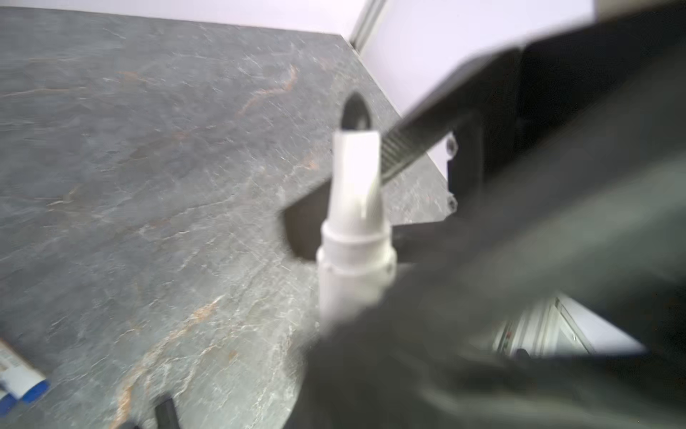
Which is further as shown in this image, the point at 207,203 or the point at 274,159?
the point at 274,159

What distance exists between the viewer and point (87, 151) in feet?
0.835

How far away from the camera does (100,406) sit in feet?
0.619

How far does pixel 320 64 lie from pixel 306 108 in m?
0.142

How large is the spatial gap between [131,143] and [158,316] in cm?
18.8

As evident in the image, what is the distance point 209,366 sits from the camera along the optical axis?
22.8 centimetres

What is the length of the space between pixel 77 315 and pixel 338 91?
49.0 cm

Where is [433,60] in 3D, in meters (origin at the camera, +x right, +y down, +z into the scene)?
(0.200, -0.327, 0.562)

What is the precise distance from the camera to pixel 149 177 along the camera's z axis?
0.895ft

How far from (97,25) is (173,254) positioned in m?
0.318

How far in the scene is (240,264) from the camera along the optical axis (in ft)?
0.915

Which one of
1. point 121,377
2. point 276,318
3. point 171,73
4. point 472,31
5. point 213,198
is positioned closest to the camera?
point 121,377

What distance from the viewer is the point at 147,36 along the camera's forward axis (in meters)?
0.348

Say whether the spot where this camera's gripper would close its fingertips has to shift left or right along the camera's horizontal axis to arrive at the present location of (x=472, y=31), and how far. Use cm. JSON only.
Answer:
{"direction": "right", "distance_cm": 25.7}

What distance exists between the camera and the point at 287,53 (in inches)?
19.03

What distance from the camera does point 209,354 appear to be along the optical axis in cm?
23.2

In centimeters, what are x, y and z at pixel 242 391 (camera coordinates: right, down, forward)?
(-10.1, 16.3, 23.2)

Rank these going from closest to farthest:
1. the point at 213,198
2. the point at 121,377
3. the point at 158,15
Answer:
the point at 121,377, the point at 213,198, the point at 158,15

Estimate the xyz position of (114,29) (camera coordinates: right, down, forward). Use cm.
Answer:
(-31.7, -23.0, 32.8)

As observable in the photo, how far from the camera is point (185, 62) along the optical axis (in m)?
0.361

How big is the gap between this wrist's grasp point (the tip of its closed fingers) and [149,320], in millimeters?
227

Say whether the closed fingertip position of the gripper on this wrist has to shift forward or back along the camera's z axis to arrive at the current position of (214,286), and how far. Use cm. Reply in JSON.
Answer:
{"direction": "forward", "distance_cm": 16.4}

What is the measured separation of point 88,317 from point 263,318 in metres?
0.144

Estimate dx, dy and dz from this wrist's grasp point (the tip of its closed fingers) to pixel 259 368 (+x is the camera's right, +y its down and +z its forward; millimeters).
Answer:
(-89, 99, 152)

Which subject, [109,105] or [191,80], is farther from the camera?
[191,80]

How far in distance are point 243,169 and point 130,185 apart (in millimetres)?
119

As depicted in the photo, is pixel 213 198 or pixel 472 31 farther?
pixel 472 31
